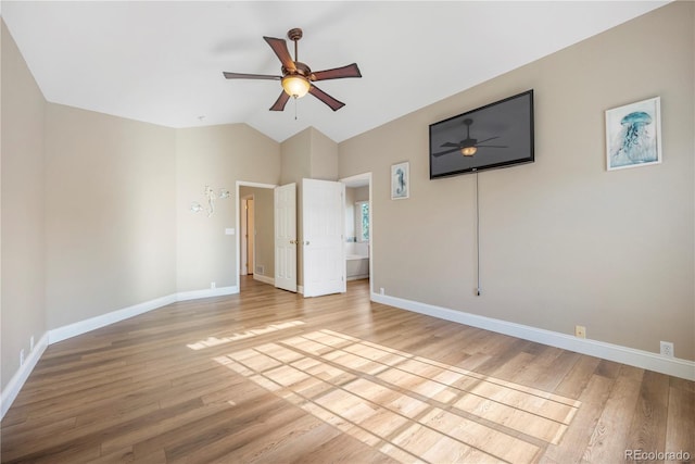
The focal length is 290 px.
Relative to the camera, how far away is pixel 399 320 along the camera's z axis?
397 centimetres

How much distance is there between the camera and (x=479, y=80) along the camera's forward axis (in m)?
3.52

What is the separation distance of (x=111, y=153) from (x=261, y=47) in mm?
2540

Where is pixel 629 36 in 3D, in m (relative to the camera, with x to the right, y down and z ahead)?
(2.46, -1.70, 2.53)

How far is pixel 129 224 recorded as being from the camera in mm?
4203

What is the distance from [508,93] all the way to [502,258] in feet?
6.16

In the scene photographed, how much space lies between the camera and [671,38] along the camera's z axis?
2336 millimetres

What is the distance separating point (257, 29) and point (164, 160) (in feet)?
9.35

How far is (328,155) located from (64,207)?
3.92 m

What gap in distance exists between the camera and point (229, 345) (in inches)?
123

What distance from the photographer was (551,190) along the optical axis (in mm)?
2990

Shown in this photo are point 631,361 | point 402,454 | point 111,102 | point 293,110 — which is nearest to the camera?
point 402,454

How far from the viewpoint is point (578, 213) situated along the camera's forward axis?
9.23 feet

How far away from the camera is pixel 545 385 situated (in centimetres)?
226

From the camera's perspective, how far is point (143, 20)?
8.30 feet

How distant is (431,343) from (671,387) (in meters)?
1.79

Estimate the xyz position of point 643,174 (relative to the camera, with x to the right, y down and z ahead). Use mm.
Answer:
(2509, -488, 2459)

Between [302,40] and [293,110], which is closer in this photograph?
[302,40]

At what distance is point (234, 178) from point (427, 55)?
4.02 m

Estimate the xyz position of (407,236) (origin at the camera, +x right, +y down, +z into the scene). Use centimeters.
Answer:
(93, 7, 447)

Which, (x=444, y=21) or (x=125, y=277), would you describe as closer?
(x=444, y=21)

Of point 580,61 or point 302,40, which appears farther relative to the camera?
point 302,40

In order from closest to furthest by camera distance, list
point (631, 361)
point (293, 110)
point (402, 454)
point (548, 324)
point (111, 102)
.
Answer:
1. point (402, 454)
2. point (631, 361)
3. point (548, 324)
4. point (111, 102)
5. point (293, 110)
